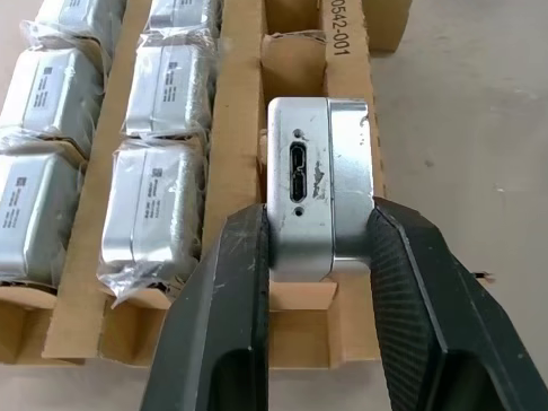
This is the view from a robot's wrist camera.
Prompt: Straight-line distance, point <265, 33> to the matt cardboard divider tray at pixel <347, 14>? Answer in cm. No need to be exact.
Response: 3 cm

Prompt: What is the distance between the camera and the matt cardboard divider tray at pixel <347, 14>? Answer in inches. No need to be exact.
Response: 7 in

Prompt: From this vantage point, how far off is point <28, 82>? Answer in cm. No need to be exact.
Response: 15 cm

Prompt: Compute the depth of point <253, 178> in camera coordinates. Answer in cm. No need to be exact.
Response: 15 cm

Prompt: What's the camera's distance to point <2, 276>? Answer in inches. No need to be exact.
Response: 5 in

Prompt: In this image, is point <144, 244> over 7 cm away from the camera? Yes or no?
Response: yes

